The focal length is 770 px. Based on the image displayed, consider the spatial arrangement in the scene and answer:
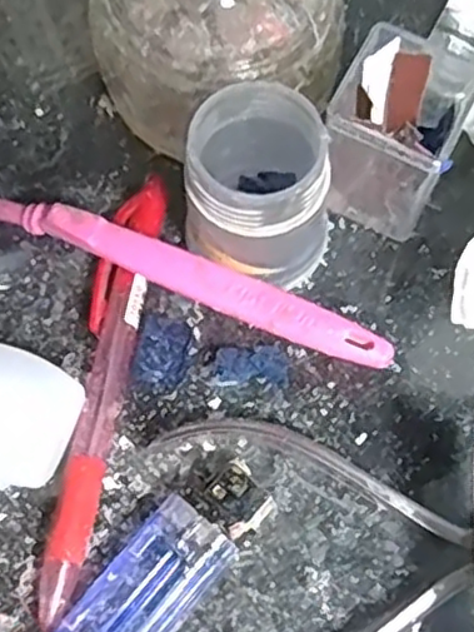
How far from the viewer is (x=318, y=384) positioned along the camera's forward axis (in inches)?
9.09

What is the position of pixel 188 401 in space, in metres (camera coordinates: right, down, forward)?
(-0.015, 0.026, 0.230)

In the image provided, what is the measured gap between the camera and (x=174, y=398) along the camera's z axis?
230 mm

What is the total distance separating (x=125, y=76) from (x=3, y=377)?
93 millimetres

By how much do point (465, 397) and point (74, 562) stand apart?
0.403ft

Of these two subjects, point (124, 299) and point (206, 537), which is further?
point (124, 299)

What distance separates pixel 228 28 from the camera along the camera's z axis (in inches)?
8.67

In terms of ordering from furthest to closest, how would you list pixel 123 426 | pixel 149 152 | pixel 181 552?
pixel 149 152, pixel 123 426, pixel 181 552

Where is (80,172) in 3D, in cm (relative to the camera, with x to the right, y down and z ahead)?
(-5.1, -4.7, 26.0)

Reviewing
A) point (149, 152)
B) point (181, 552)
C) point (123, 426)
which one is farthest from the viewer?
point (149, 152)

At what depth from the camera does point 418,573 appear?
20.9 centimetres

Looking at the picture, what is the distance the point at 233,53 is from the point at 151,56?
2.3cm

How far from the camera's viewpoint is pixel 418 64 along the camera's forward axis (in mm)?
217

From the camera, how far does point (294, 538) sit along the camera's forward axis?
21.4 cm

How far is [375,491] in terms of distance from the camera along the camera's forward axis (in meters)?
0.21

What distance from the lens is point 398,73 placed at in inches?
8.62

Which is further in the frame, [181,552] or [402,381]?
[402,381]

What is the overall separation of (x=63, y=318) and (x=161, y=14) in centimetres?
9.3

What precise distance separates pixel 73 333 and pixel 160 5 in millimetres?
98

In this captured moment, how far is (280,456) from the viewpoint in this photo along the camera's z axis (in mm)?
223

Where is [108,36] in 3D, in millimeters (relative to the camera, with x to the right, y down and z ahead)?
(-37, -80, 230)

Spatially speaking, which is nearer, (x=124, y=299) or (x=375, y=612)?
(x=375, y=612)

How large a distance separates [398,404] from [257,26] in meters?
0.12
